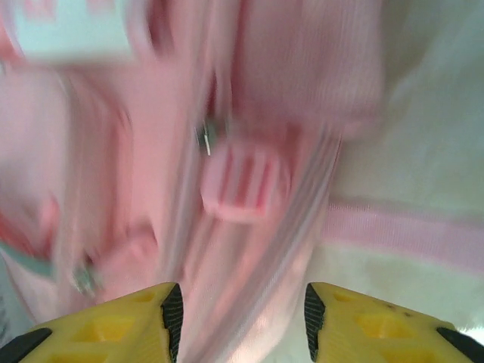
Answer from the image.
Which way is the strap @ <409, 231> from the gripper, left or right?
Going by the photo, right.

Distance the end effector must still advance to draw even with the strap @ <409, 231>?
Something like 66 mm.

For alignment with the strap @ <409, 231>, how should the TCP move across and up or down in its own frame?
Move the gripper 92 mm to the right and 21 mm down.

